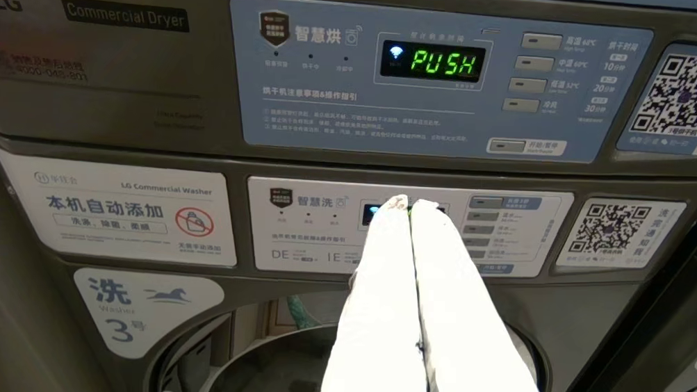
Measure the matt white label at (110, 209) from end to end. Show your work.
Real size: about 18.7 cm
Opposite edges: (19, 199), (230, 223)
Size in pixels = sqrt((230 - 19)^2 + (223 - 199)^2) = 212 px
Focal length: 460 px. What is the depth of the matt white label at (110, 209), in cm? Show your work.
Distance = focal length * real size / size in pixels = 460 * 18.7 / 212 = 40.6 cm
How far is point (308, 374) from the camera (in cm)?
60.0
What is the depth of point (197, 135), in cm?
34.6
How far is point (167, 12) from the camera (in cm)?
28.9
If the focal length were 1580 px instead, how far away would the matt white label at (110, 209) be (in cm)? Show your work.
Distance = focal length * real size / size in pixels = 1580 * 18.7 / 212 = 139.4 cm
